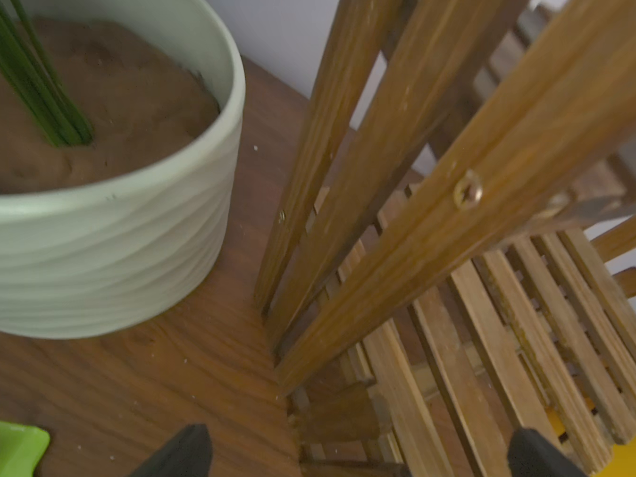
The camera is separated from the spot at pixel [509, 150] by 64 mm.
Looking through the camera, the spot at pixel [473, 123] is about 71 mm away.
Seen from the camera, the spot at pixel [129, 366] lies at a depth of 264 mm.
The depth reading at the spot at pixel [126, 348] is 270 mm.
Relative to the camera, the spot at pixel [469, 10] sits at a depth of 66 mm.
